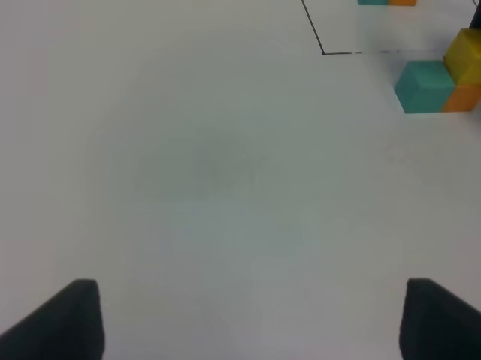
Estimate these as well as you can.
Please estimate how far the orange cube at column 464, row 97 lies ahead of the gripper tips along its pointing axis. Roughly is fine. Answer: 0.38m
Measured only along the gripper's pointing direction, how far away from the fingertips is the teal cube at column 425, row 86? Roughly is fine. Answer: 0.37m
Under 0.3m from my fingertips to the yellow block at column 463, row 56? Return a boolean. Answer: false
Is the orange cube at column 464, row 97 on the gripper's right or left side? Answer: right
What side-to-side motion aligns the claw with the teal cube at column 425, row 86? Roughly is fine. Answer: right: 0.18m
